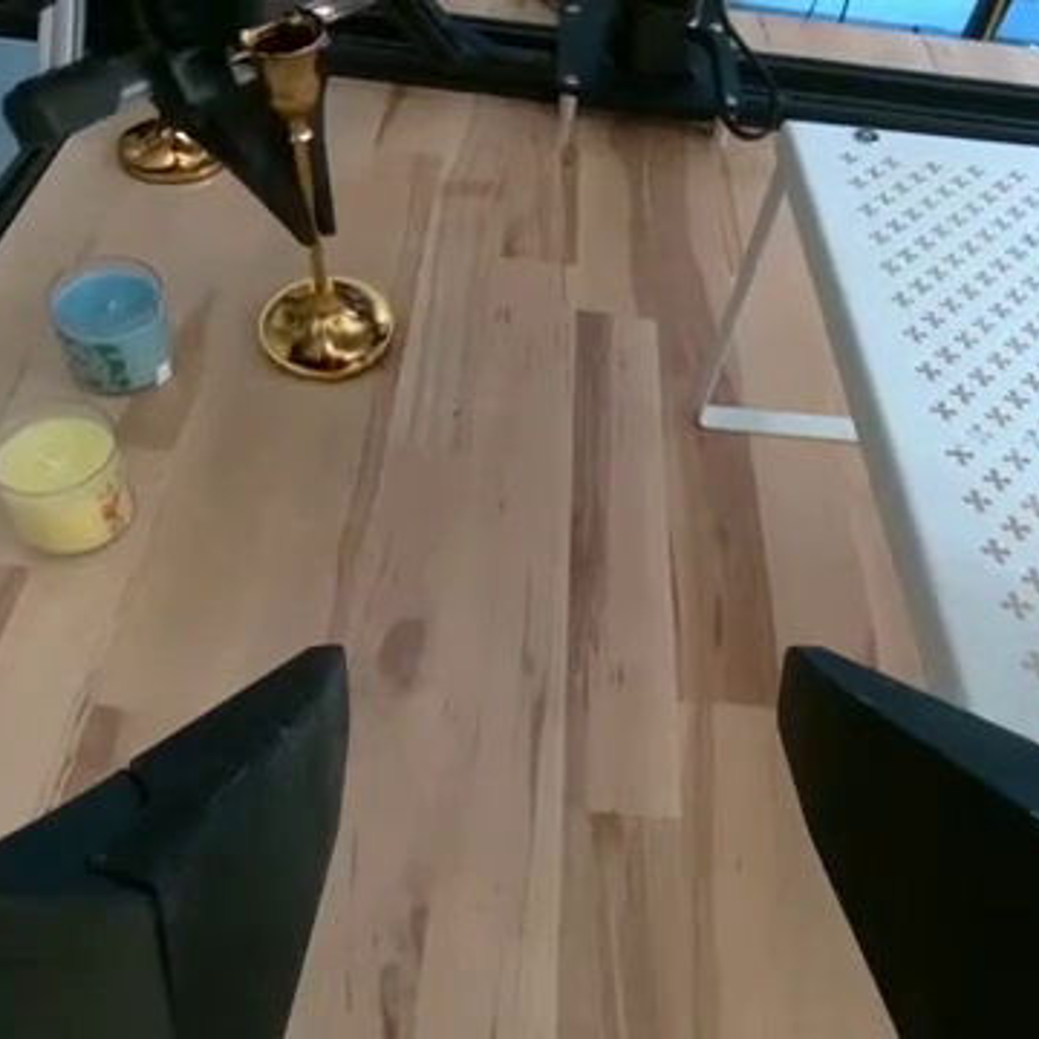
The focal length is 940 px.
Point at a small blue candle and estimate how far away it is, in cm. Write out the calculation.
Pixel: (108, 292)
Edge pixels: (102, 259), (117, 394)
Apparent size = sqrt((117 - 102)**2 + (394 - 259)**2) = 136 px
True size ~ 6.5 cm
Depth = focal length * true size / apparent size = 940 * 6.5 / 136 = 44.9 cm
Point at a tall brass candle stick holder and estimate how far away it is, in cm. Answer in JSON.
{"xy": [324, 321], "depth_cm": 46.7}
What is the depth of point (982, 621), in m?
0.22
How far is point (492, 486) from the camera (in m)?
0.43
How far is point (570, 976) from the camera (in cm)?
30.5
